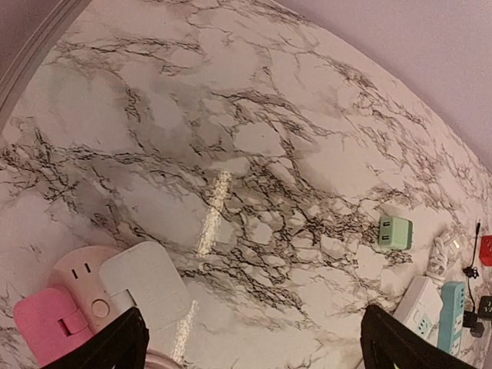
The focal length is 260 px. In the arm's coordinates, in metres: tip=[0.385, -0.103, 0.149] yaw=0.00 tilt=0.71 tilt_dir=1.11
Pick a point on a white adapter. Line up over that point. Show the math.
White adapter: pixel (141, 277)
Going straight down, the gripper lands at: (197, 277)
Error right in the picture ≈ -0.049 m
Error up in the picture ≈ 0.007 m
Picture right, in the arm's axes = (cos(yaw), sin(yaw)) = (cos(0.00), sin(0.00)) = (1.000, 0.000)
Picture up, in the arm's axes = (-sin(yaw), cos(yaw)) = (0.000, 1.000)
Move = error right * picture right + error up * picture up = -0.049 * (1.000, 0.000) + 0.007 * (0.000, 1.000) = (-0.049, 0.007) m
Target = tip + move = (0.385, -0.103) + (-0.049, 0.007) = (0.336, -0.096) m
Length of the move = sqrt((-0.049)^2 + 0.007^2) = 0.049 m
Lined up already (within 0.02 m)? 0.049 >= 0.02, so no
